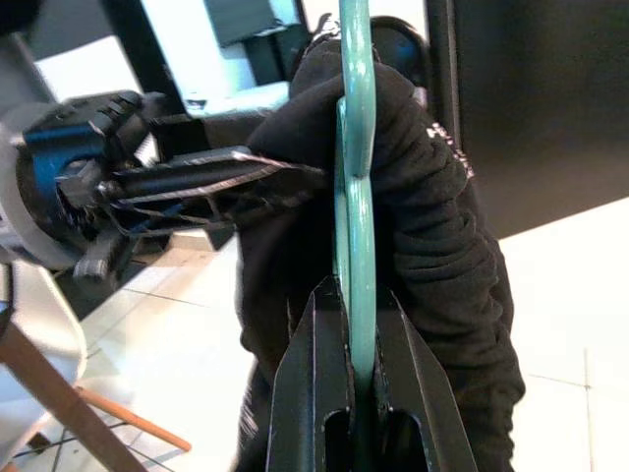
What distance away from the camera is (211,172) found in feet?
0.398

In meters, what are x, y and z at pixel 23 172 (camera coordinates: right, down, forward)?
(-0.105, -0.019, 0.143)

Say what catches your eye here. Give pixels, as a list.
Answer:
- hanger (356, 197)

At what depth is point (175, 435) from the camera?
103.3cm

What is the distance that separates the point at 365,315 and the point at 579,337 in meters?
1.091

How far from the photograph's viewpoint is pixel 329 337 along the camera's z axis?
2.93 inches

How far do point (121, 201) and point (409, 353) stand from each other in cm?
10.4

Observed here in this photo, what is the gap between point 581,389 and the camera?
0.869 metres

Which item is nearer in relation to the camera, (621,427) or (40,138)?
(40,138)

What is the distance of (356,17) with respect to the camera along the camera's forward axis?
0.228 ft

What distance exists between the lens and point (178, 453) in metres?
0.996

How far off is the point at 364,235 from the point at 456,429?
3.5cm

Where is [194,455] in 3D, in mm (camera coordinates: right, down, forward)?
(-299, 575, 980)

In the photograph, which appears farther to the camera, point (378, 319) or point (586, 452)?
point (586, 452)

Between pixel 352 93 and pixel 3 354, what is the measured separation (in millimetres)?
782

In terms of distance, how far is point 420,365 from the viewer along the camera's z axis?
0.234 ft

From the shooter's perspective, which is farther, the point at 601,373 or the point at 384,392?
the point at 601,373

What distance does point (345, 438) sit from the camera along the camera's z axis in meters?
0.064
